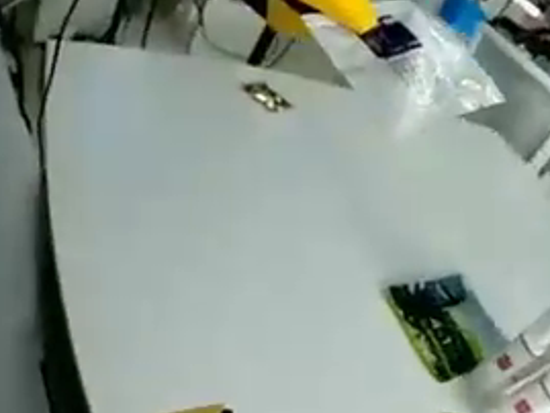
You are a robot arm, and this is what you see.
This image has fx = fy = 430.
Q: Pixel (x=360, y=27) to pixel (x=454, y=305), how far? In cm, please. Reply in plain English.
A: I'd say 38.0 cm.
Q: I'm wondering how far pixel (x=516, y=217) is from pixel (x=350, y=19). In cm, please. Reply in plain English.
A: My estimate is 73.2 cm.
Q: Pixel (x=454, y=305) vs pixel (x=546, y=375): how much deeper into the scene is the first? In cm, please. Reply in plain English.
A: Close to 14.6 cm.
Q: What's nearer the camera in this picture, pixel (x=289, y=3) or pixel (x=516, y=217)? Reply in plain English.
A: I'd say pixel (x=289, y=3).
